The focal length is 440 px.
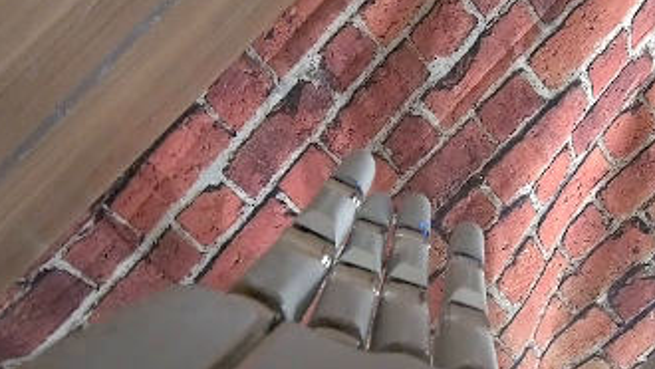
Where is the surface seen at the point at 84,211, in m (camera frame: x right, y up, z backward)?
(-0.310, -0.041, -0.697)

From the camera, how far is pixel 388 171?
681mm

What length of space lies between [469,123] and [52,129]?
1.504 ft

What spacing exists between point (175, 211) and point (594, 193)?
646 millimetres

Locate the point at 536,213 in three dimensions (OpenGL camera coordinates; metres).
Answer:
(0.323, -0.038, -0.631)

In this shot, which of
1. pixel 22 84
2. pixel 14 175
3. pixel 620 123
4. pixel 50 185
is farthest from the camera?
pixel 620 123

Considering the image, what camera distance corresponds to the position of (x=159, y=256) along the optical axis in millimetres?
696

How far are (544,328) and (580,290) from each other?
0.089 metres

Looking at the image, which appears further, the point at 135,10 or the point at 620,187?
the point at 620,187

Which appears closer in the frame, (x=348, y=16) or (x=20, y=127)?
(x=20, y=127)

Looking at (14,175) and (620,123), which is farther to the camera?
(620,123)

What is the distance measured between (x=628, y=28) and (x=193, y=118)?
61.4 centimetres

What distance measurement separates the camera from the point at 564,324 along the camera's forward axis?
693 millimetres

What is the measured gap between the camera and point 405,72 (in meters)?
0.642

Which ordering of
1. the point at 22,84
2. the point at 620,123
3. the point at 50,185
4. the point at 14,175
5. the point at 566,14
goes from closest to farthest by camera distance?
the point at 22,84
the point at 14,175
the point at 50,185
the point at 566,14
the point at 620,123

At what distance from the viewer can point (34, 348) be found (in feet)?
2.195

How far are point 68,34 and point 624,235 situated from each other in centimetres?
73.2

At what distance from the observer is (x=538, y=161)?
60.1 cm

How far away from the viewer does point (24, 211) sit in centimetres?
50.8

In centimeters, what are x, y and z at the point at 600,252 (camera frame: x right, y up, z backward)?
(46.5, -10.3, -66.4)

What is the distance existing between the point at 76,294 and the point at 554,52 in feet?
2.388

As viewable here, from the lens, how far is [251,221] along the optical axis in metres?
0.679

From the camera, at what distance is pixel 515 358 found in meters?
0.660
